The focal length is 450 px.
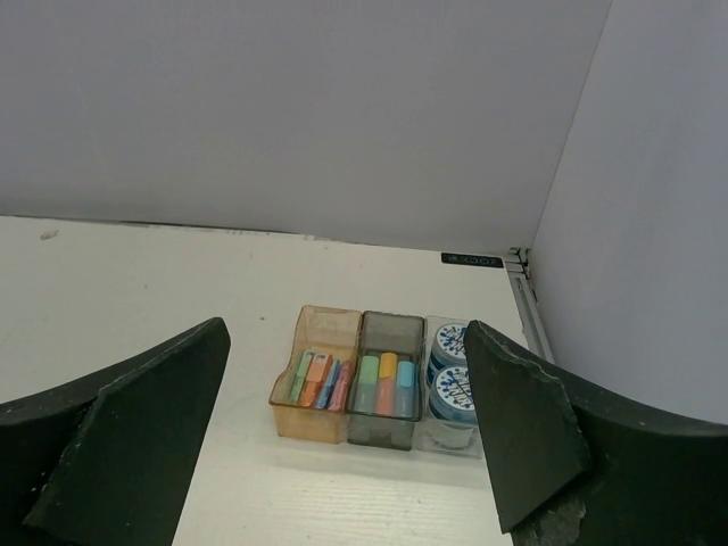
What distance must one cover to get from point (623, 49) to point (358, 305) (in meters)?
0.492

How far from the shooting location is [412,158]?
2.499 ft

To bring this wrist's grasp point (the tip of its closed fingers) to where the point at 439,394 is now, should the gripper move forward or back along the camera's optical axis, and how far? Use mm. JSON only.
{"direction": "forward", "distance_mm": 325}

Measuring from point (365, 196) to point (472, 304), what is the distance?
277 millimetres

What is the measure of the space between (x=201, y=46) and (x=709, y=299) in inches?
28.64

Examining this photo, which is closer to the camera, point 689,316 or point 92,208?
point 689,316

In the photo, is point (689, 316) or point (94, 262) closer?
point (689, 316)

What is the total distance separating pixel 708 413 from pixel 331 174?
0.624 m

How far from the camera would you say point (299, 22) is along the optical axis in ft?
2.125

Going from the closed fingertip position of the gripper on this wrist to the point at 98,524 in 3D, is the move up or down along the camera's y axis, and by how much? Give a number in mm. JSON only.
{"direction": "down", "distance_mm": 27}

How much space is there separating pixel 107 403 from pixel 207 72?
74.1 centimetres

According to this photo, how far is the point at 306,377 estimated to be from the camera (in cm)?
55.4

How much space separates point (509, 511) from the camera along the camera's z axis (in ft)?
0.352

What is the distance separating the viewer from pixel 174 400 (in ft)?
0.356

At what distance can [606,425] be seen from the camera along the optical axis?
0.067 m

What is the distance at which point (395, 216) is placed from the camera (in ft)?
2.738

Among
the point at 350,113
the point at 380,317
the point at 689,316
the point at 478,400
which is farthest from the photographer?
the point at 350,113

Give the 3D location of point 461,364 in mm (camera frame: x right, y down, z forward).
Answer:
(112, 98, 516)

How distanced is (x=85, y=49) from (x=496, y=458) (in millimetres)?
852

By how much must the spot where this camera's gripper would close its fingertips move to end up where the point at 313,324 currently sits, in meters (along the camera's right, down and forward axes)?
(-0.062, 0.044, 0.451)

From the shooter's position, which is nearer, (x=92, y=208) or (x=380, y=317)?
(x=380, y=317)

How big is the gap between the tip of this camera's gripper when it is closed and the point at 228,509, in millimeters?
386

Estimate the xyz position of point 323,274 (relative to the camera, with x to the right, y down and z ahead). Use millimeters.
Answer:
(-68, -9, 748)

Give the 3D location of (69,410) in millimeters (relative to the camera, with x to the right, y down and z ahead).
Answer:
(-49, 21, 73)

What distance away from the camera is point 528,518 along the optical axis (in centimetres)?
9.5

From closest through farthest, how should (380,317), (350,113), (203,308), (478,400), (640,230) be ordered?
(478,400) → (640,230) → (380,317) → (203,308) → (350,113)

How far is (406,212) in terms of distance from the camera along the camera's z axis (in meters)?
0.826
